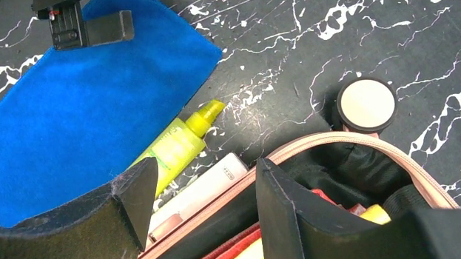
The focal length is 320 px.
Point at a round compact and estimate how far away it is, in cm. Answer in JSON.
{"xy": [367, 99], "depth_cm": 29.5}
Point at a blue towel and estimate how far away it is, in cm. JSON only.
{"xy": [92, 103], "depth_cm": 34.6}
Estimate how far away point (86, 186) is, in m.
0.342
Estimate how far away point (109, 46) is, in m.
0.346
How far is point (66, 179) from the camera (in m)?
0.343
